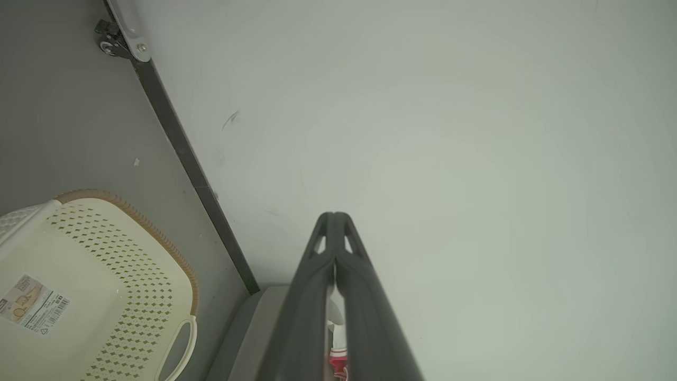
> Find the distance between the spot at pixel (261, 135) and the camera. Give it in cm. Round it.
57 cm
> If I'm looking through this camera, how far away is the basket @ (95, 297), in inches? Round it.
16 in
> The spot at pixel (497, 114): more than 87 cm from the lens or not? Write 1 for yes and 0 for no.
0
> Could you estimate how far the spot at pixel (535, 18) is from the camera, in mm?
404 mm
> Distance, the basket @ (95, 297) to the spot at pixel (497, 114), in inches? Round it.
31 in
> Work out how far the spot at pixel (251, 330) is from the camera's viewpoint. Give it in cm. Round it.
63 cm
